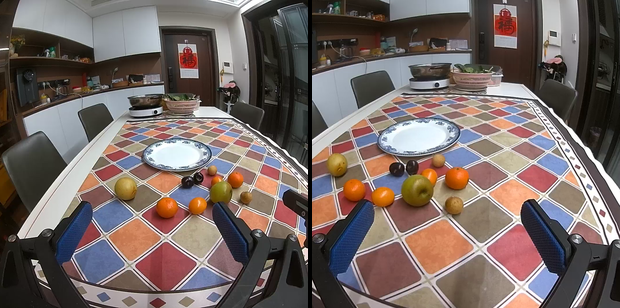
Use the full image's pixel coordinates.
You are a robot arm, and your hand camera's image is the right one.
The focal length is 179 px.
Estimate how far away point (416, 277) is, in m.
0.164
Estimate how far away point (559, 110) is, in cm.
68.9
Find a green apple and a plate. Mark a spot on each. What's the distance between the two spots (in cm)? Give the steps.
Green apple: at (416, 189), depth ≈ 24.7 cm
Plate: at (453, 133), depth ≈ 46.0 cm
Gap in the image plane ≈ 11.2 cm
Depth gap = 46.0 - 24.7 = 21.3 cm
Total distance = √(gap in the image plane² + depth gap²) = √(11.2² + 21.3²) = 24.1 cm
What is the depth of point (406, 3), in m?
1.630
